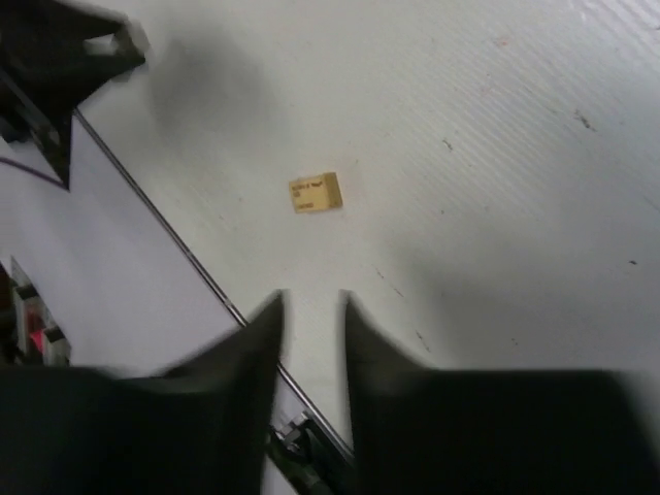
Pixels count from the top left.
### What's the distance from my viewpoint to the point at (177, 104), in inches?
13.2 inches.

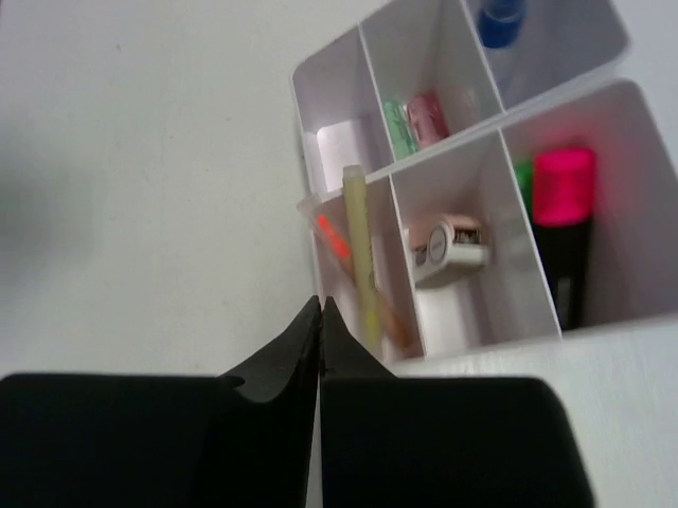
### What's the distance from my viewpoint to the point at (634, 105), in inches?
6.3 inches.

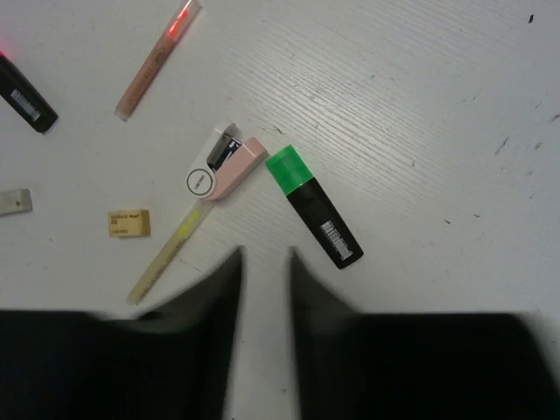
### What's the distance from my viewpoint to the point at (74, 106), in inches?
12.2 inches.

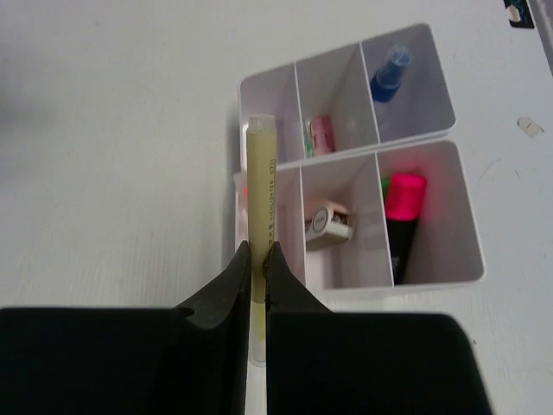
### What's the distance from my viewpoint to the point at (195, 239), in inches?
12.6 inches.

